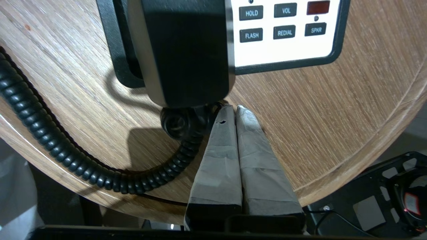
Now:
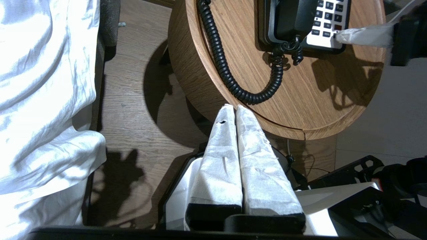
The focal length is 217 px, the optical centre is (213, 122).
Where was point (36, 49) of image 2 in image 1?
out of view
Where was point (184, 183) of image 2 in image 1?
hidden
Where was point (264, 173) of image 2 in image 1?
on the gripper
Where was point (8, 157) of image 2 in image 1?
out of view
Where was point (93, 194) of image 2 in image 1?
hidden
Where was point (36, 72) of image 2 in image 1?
out of view
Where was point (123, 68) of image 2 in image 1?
hidden
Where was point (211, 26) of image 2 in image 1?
out of view
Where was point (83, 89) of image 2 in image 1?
out of view
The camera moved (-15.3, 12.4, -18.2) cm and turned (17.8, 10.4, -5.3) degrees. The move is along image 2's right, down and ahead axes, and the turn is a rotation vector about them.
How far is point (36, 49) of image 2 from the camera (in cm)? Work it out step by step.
In image 1: out of view, so can't triangulate
Depth ≈ 22.9 cm
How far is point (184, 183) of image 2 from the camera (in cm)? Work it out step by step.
In image 1: hidden, so can't triangulate
Depth ≈ 63.2 cm
